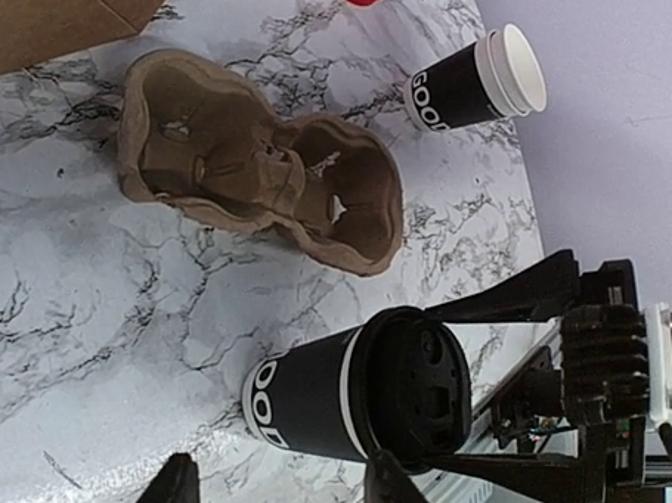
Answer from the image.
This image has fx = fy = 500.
Q1. Of the two ends of the x-interval covering the takeout coffee located at 312,399 and the lidless black cup located at 474,87, which, left or right, is set by the takeout coffee located at 312,399?
Options: left | right
A1. left

Q2. If the lidless black cup located at 474,87 had been mistakenly moved to exactly where the takeout coffee located at 312,399 is, which way would it need to go back in the image, left or right?
Options: left | right
A2. right

Q3. Would a camera move just long enough to touch the takeout coffee located at 312,399 be too short to touch the lidless black cup located at 474,87?
Options: no | yes
A3. yes

Q4. Suppose you skip the lidless black cup located at 474,87 except when it is farther from the camera than the takeout coffee located at 312,399. Do you skip the lidless black cup located at 474,87?
Options: no | yes
A4. no

